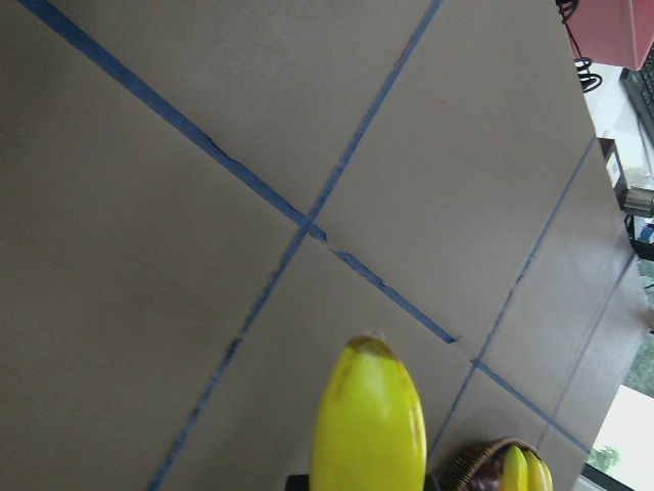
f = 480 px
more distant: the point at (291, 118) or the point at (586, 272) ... The point at (586, 272).
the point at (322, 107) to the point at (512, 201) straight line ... 35 cm.
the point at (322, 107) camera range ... 38 cm.
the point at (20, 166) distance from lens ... 26 cm.
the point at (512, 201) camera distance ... 62 cm.
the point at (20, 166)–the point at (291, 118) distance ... 18 cm.
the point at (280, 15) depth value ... 34 cm.
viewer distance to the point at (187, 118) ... 31 cm.
